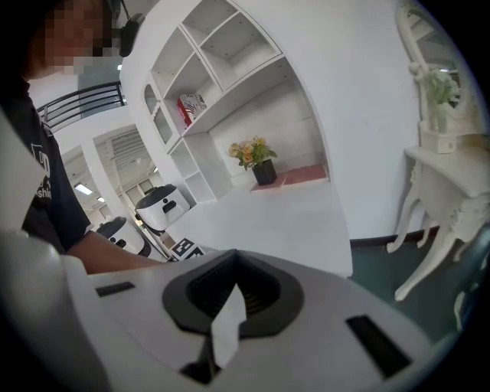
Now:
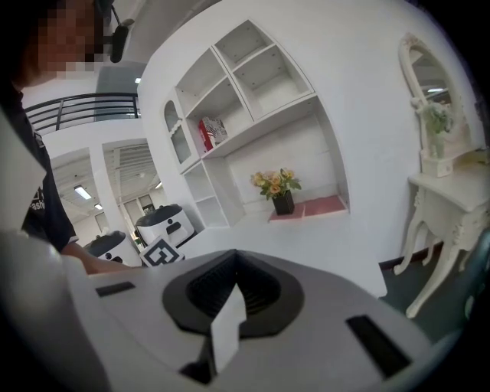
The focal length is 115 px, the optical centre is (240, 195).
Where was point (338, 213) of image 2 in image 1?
[317, 182]
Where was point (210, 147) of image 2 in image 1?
[189, 123]
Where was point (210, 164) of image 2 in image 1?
[191, 140]
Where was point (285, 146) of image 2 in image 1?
[265, 115]
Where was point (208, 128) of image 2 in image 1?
[186, 105]
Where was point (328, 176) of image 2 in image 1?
[312, 144]
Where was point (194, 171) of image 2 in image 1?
[179, 149]
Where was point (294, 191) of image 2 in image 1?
[275, 161]
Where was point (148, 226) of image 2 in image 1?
[146, 207]
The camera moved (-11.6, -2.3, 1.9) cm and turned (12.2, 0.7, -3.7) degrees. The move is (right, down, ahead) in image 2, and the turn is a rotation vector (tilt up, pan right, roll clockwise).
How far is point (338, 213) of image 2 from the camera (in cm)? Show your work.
In image 1: (317, 182)
Lens distortion: too large to triangulate
Depth ≈ 43.2 cm
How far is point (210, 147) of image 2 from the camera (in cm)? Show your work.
In image 1: (189, 123)
Lens distortion: too large to triangulate
Depth ≈ 73.1 cm
